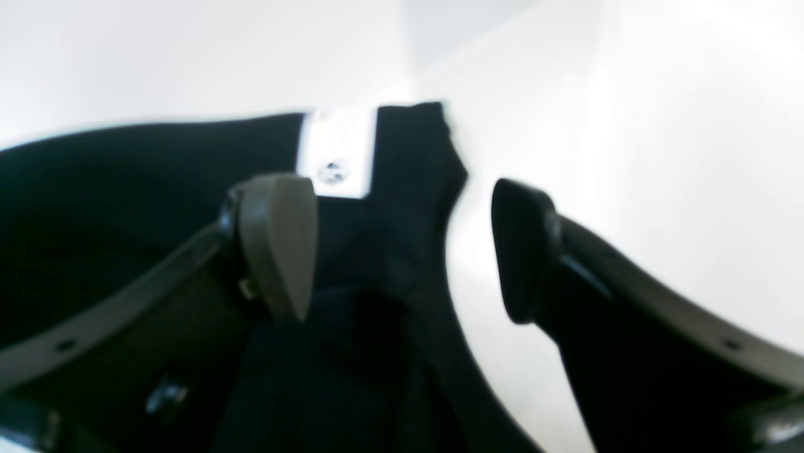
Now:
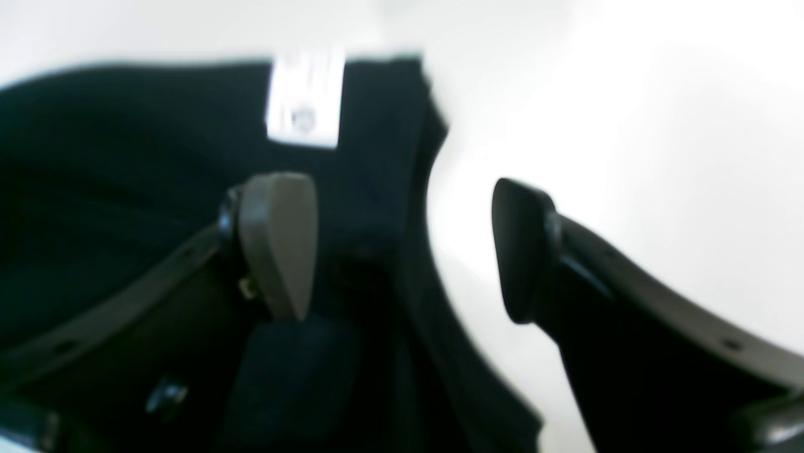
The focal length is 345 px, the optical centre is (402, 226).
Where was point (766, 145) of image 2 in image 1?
[769, 198]
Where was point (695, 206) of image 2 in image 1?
[702, 259]
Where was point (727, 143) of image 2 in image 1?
[731, 197]
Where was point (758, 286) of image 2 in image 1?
[767, 338]
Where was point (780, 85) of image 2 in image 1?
[780, 138]
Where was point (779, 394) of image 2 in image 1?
on the gripper
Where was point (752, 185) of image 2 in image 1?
[757, 237]
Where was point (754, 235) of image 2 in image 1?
[761, 287]
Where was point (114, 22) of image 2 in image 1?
[161, 95]
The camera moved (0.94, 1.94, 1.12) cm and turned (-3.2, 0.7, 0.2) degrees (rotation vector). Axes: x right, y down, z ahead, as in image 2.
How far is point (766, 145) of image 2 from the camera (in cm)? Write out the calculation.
Match in image 1: (769, 198)
Lens distortion: small
Without the rotation = (769, 198) rotated by (3.2, -0.7, -0.2) degrees = (762, 178)
Parallax in y = 178 - 145 = 33 px
Pixels from centre = 178 - 226 = -48 px
Depth = (focal length * move down - pixels from centre * move ahead) / parallax = (345 * 1.94 - (-48) * 1.12) / 33 = (669.3 - (-53.76)) / 33 = 723.06 / 33 = 21.9 cm
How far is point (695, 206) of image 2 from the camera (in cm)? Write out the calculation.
Match in image 1: (702, 259)
Lens distortion: small
Without the rotation = (702, 259) rotated by (3.2, -0.7, -0.2) degrees = (694, 238)
Parallax in y = 238 - 206 = 32 px
Pixels from centre = 238 - 226 = 12 px
Depth = (focal length * move down - pixels from centre * move ahead) / parallax = (345 * 1.94 - 12 * 1.12) / 32 = (669.3 - 13.44) / 32 = 655.86 / 32 = 20.5 cm
